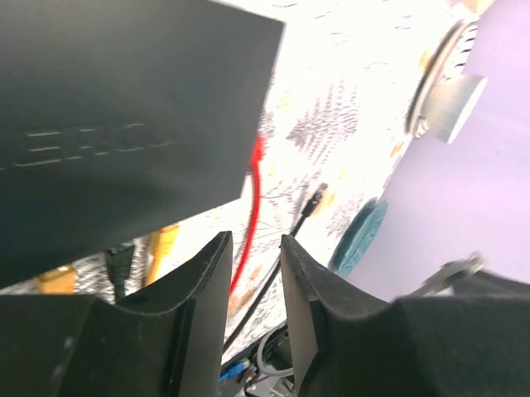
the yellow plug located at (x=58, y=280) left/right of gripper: left
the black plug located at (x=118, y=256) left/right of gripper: left
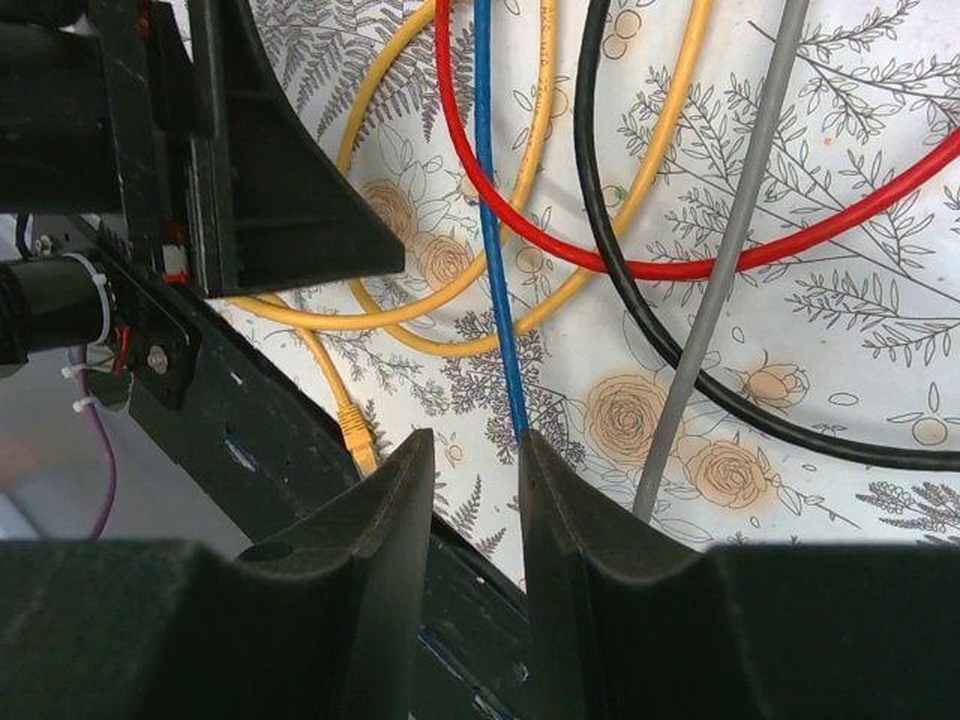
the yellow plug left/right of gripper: left
